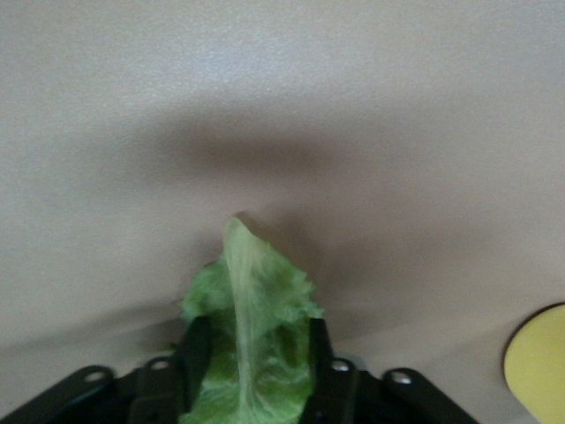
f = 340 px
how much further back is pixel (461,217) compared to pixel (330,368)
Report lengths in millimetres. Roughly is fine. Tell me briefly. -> Roughly 41 mm farther from the camera.
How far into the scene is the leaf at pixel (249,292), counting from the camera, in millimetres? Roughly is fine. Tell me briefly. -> Roughly 137 mm.
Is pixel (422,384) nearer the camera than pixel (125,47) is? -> Yes.
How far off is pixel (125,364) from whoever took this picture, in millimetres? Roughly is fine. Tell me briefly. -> About 160 mm from the camera.
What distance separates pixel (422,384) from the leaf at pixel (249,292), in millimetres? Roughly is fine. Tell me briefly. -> approx 69 mm
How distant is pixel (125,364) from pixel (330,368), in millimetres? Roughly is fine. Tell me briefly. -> Approximately 104 mm.
